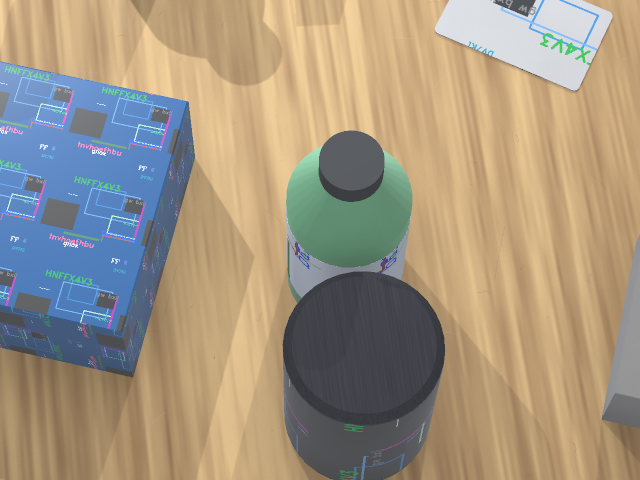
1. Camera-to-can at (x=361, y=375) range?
850 millimetres
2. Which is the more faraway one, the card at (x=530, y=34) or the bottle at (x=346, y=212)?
the card
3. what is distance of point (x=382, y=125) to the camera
1020 millimetres
